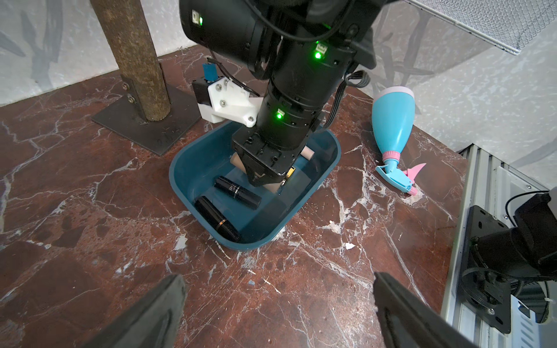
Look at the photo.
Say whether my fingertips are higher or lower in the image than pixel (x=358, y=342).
In the image, the fingertips appear higher than pixel (x=358, y=342).
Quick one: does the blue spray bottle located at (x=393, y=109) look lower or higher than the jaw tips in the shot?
In the shot, the blue spray bottle located at (x=393, y=109) appears higher than the jaw tips.
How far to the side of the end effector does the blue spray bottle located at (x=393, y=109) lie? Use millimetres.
Something like 244 mm to the right.
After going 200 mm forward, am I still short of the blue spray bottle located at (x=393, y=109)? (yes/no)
yes
